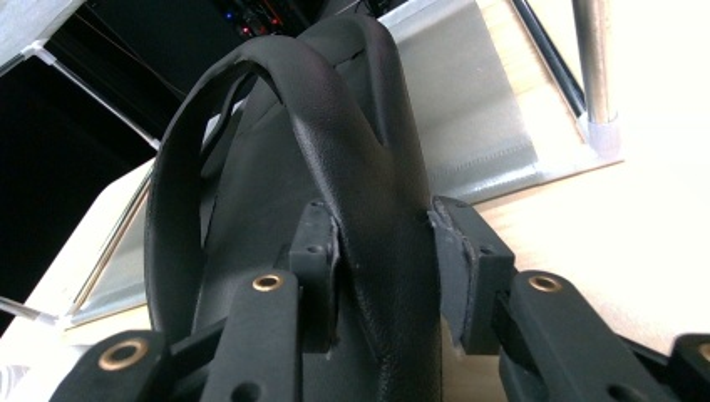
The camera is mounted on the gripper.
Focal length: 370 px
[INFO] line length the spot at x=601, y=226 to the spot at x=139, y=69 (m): 1.665
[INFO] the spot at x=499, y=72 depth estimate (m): 0.230
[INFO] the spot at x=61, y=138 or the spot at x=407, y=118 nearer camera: spot at x=407, y=118
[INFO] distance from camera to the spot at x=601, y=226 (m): 0.147
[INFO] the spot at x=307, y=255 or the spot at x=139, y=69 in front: spot at x=307, y=255
